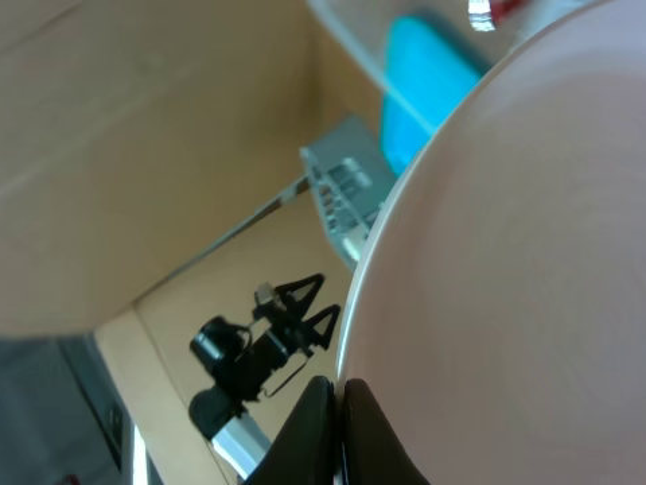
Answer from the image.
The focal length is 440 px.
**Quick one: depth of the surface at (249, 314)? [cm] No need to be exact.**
around 118 centimetres

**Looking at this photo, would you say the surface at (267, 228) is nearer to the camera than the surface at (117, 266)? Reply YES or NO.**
NO

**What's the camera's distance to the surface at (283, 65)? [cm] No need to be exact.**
around 69 centimetres

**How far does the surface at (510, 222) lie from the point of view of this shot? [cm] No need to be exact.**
around 12 centimetres

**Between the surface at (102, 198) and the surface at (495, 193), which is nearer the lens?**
the surface at (495, 193)

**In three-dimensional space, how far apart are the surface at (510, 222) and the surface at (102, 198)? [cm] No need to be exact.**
around 70 centimetres

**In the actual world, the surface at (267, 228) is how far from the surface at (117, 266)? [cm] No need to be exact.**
around 43 centimetres

